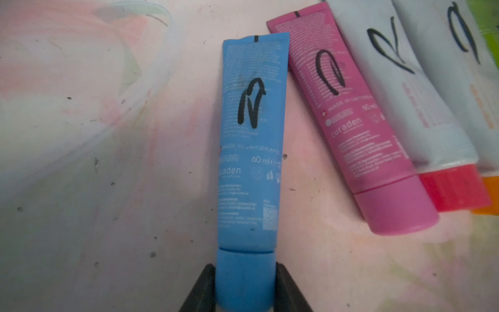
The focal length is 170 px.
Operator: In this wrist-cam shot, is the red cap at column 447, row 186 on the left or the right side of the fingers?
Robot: Right.
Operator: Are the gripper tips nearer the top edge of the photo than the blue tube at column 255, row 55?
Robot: No.
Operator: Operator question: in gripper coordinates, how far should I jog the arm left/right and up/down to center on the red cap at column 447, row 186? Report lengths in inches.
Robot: Right by 3.9 inches, then up by 1.6 inches.
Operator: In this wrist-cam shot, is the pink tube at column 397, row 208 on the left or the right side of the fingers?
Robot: Right.
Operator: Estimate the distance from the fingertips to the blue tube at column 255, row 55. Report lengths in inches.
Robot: 4.3 inches.
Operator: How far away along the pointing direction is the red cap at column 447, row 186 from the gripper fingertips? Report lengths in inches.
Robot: 0.4 inches.
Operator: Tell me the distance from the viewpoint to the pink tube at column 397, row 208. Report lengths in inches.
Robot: 3.1 inches.
